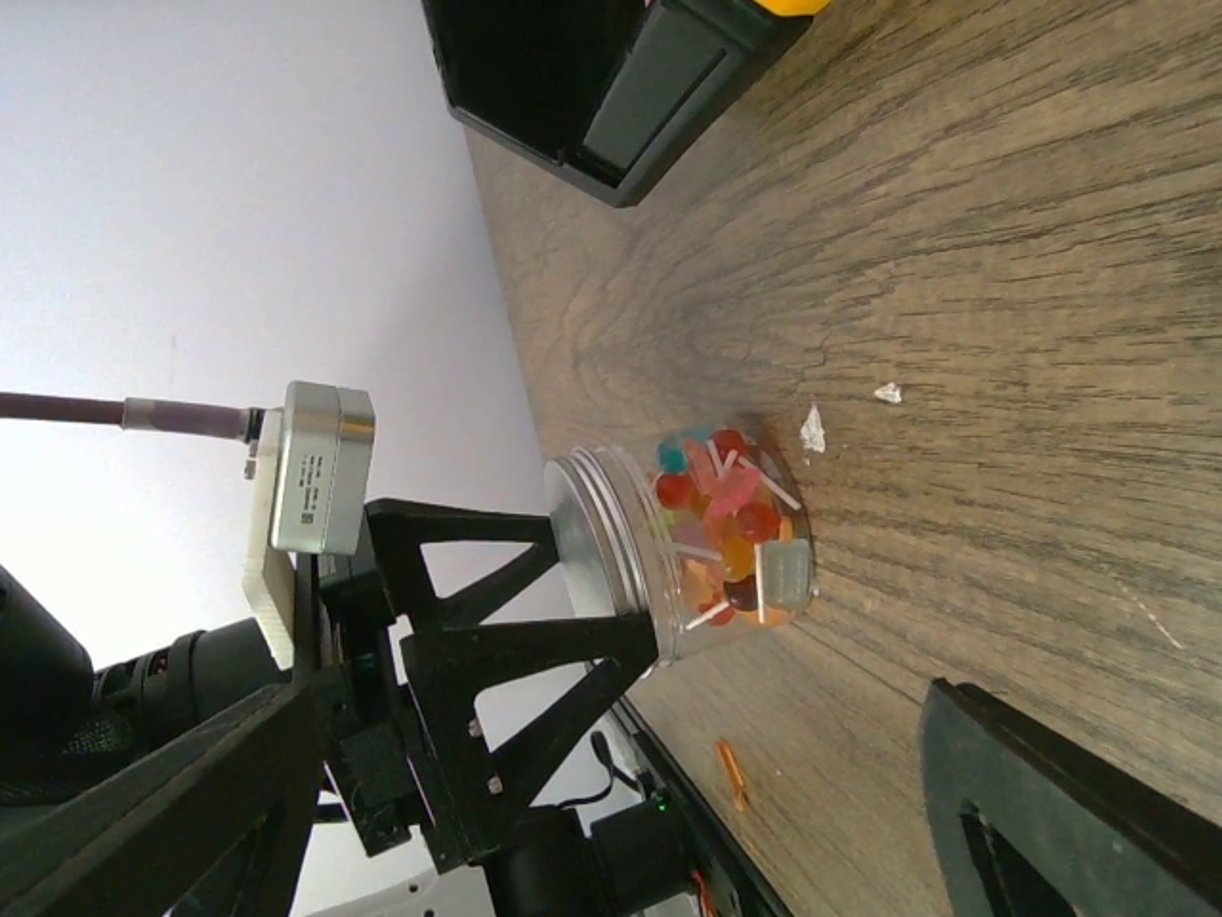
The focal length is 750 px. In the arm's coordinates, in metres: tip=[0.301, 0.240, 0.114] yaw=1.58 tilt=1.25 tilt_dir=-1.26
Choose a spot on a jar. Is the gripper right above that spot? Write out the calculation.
Jar: pixel (680, 526)
Going straight down, the gripper lands at: (1215, 534)
Gap right in the image ≈ -0.109 m
Gap up in the image ≈ -0.091 m
Image right, in the arm's axes = (cos(yaw), sin(yaw)) = (cos(1.58), sin(1.58)) = (-0.009, 1.000)
Image up, in the arm's axes = (-sin(yaw), cos(yaw)) = (-1.000, -0.009)
Move = gap right · image right + gap up · image up = -0.109 · (-0.009, 1.000) + (-0.091) · (-1.000, -0.009) = (0.092, -0.108) m
New position = tip + move = (0.301, 0.240) + (0.092, -0.108) = (0.393, 0.132) m
Length of the move = √(0.092² + (-0.108)²) = 0.142 m
Lined up (within 0.02 m)? 0.142 ≥ 0.02, so no
